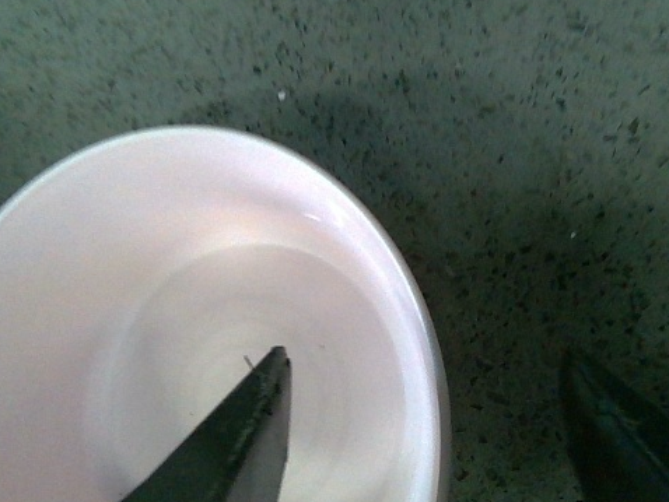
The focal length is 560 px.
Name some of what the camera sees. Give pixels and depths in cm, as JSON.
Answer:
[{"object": "bowl", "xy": [140, 358], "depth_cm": 15.6}]

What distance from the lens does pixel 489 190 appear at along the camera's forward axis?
0.14m

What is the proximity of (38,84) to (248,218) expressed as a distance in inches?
4.42

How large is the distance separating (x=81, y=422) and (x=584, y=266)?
0.13 metres

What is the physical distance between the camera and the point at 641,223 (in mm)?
124

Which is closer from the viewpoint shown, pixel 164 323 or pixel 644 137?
pixel 644 137

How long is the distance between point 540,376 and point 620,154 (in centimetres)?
5.7

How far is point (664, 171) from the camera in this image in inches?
4.90

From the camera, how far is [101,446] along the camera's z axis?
0.15 meters

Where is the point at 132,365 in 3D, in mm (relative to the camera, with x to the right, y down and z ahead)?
(-55, 31, 156)

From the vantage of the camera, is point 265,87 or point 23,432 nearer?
point 23,432

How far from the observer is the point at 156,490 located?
0.222 feet

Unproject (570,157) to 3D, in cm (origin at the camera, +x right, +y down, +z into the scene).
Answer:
(5.8, -2.3, 13.3)

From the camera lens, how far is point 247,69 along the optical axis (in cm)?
17.2

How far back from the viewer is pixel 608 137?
13.1cm

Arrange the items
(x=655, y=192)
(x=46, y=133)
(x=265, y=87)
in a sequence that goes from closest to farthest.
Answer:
(x=655, y=192), (x=265, y=87), (x=46, y=133)

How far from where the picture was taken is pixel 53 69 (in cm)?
20.0

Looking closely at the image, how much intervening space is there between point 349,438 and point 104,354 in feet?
0.23
